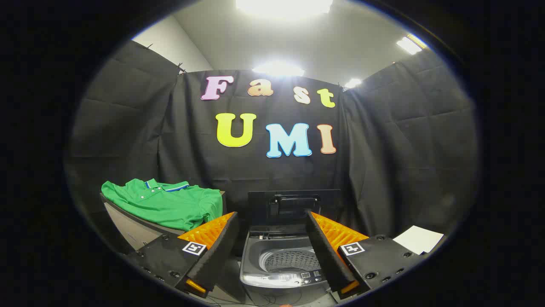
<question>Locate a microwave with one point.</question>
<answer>I can't spot any microwave.</answer>
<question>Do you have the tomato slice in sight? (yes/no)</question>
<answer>No.</answer>
